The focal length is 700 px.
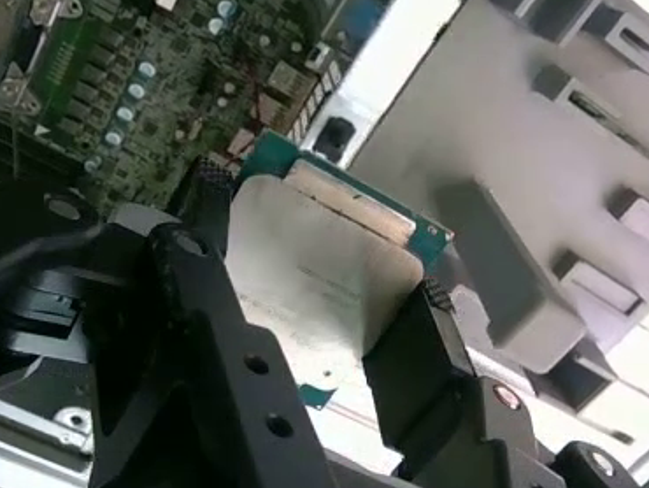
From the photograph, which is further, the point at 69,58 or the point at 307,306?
the point at 69,58

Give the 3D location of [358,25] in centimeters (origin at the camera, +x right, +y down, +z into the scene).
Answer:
(1.1, -7.3, 24.0)

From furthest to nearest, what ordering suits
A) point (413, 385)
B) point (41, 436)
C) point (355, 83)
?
point (41, 436)
point (355, 83)
point (413, 385)

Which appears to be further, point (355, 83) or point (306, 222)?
point (355, 83)

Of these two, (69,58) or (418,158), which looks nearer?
(69,58)

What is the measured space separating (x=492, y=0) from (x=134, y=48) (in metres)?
0.182

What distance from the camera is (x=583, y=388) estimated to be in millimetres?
443

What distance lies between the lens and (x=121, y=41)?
346 mm

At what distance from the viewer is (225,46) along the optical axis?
1.153 ft

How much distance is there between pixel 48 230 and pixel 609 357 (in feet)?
1.483

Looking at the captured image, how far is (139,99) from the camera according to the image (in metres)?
0.359

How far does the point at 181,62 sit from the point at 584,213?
0.809 feet

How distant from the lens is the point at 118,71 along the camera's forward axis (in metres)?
0.352

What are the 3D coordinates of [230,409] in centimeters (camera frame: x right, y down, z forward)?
(-1.1, 1.9, 7.8)

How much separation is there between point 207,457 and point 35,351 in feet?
0.134

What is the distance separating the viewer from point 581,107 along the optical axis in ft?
1.224

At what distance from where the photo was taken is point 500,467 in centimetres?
9.9

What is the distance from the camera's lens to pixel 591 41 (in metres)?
0.378

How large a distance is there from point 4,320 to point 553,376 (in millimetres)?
423

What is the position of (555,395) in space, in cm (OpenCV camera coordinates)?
(14.4, 9.5, 44.2)

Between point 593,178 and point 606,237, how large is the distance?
0.041m

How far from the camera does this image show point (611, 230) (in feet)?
1.402

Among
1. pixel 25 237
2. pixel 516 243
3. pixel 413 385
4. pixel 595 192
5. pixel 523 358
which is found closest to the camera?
pixel 25 237
